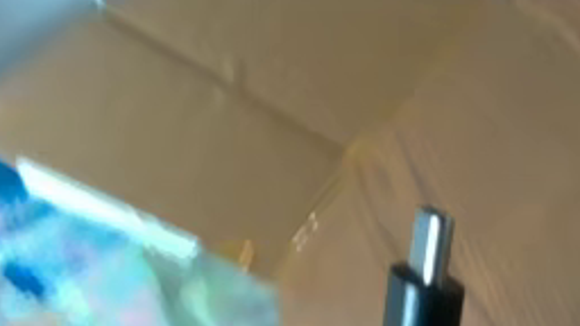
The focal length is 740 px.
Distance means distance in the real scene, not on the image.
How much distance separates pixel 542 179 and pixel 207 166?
471 millimetres

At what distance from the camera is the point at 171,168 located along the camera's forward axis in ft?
2.993

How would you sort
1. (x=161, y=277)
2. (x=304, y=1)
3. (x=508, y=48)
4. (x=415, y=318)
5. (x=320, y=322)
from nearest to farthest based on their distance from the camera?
(x=415, y=318), (x=508, y=48), (x=320, y=322), (x=304, y=1), (x=161, y=277)

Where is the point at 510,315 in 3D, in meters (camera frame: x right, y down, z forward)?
(0.155, 0.107, 0.494)

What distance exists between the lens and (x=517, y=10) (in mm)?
712

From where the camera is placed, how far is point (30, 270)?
3.152 ft

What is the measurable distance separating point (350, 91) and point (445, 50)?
122 millimetres

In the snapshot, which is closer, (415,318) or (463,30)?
(415,318)

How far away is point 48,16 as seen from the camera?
238 mm

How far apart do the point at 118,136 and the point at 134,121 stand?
0.028 meters

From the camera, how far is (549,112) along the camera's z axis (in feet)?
1.892

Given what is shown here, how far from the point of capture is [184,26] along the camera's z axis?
2.755ft

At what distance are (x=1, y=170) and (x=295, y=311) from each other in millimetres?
384

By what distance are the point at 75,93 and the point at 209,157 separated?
0.537 ft

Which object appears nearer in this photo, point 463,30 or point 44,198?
point 463,30

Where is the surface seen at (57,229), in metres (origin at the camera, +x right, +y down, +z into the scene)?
(-0.285, 0.085, 0.944)

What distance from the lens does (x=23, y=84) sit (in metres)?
0.857

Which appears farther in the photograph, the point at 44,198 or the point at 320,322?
the point at 44,198

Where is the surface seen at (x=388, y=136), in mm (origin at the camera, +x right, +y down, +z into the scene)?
(115, -29, 846)

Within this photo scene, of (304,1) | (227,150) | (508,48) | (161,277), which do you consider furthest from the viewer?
(161,277)

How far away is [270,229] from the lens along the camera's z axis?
955 millimetres

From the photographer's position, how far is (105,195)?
3.025 feet

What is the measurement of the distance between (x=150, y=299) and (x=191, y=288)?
5.6cm
